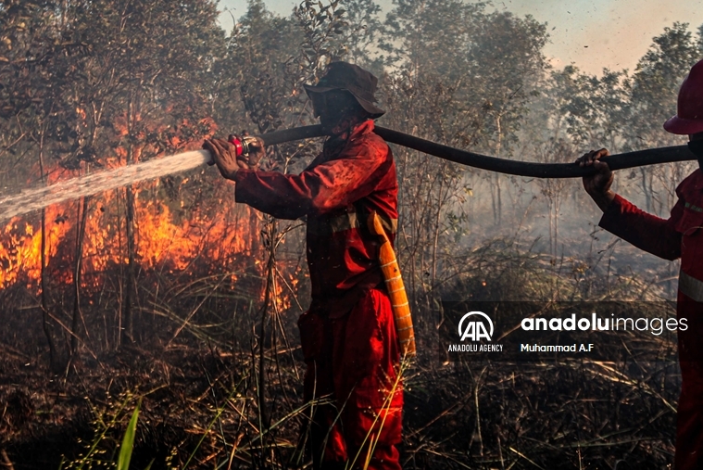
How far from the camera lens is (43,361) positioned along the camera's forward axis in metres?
5.92

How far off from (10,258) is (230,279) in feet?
15.0

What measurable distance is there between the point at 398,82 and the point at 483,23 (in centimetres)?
1071

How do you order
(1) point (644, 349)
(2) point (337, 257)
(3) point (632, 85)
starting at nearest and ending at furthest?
(2) point (337, 257) < (1) point (644, 349) < (3) point (632, 85)

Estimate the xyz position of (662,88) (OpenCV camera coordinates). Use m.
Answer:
(5.29, -2.49, 9.95)

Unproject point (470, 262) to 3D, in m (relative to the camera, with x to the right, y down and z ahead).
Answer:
(1.40, 0.33, 6.99)

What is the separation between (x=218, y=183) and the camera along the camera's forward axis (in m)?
9.59

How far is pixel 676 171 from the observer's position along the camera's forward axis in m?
10.4

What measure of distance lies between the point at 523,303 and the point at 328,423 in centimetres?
366

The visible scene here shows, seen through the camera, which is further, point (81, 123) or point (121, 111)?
point (121, 111)

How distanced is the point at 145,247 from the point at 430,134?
4993 millimetres

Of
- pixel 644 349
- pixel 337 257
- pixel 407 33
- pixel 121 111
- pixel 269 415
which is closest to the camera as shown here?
pixel 337 257

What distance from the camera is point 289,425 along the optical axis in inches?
145

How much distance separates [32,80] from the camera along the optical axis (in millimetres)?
6167

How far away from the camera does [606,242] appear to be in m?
16.8

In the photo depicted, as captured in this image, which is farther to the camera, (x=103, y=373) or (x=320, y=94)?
(x=103, y=373)

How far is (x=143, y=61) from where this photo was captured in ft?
27.0

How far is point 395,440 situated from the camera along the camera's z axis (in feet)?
8.93

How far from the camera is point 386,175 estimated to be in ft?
9.66

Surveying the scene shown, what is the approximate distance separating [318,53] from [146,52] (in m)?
3.32

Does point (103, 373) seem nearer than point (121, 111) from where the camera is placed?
Yes

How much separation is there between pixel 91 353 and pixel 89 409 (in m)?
1.76

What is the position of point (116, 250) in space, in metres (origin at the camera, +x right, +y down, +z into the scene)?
(-3.75, 0.25, 9.58)
